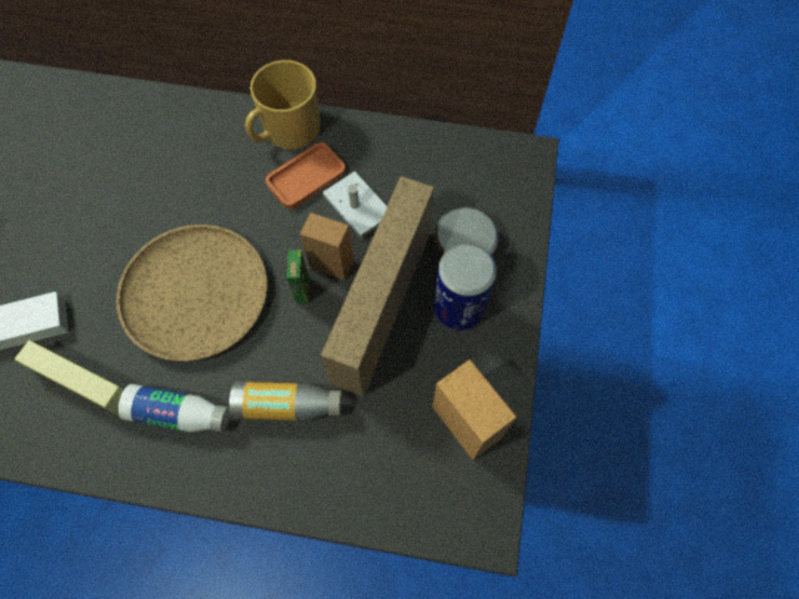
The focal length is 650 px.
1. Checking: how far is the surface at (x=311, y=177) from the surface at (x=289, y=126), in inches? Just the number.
3
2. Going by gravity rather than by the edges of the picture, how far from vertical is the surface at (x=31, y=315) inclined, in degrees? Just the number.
90
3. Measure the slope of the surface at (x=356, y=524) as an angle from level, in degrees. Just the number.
0
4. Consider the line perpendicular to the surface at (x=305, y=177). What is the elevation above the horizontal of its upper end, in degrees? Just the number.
90
